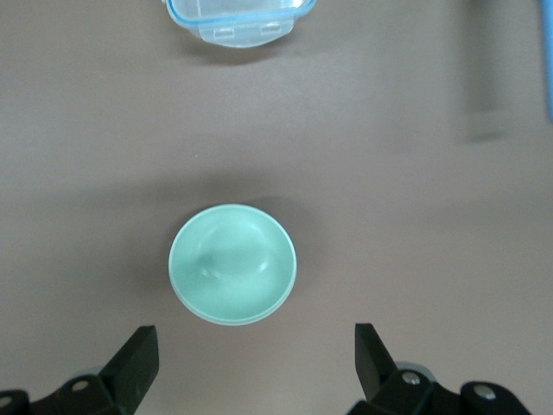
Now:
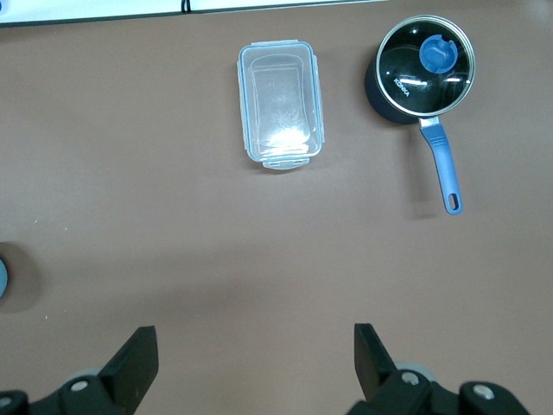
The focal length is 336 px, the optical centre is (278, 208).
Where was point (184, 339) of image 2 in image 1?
[104, 341]
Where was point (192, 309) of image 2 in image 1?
[110, 297]
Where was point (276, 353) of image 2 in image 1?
[247, 354]
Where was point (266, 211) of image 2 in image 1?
[220, 133]
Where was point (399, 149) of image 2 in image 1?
[454, 14]
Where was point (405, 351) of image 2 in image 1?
[440, 341]
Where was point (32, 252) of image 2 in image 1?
out of view
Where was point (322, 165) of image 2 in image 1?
[317, 47]
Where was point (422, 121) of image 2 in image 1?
out of view
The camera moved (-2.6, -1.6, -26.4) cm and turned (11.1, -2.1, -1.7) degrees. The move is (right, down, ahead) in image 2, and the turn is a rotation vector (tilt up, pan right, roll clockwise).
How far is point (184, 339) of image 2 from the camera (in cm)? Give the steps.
In image 1: (104, 341)
Lens distortion: small
Corrected for the turn = (104, 341) rotated by (-11.1, 2.1, 1.7) degrees = (98, 414)
Shift in x = 98 - 184 = -86 px
Pixels from centre = 98 - 278 = -180 px
Depth = (focal length * move right - pixels from centre * move ahead) / shift = (336 * (-2.6) - (-180) * (-26.4)) / (-86) = (-873.6 - 4752) / (-86) = -5625.6 / (-86) = 65.4 cm
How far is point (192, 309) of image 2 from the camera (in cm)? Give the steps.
In image 1: (110, 297)
Lens distortion: small
Corrected for the turn = (110, 297) rotated by (-11.1, 2.1, 1.7) degrees = (110, 364)
Shift in x = 110 - 192 = -82 px
Pixels from centre = 110 - 278 = -168 px
Depth = (focal length * move right - pixels from centre * move ahead) / shift = (336 * (-2.6) - (-168) * (-26.4)) / (-82) = (-873.6 - 4435.2) / (-82) = -5308.8 / (-82) = 64.7 cm
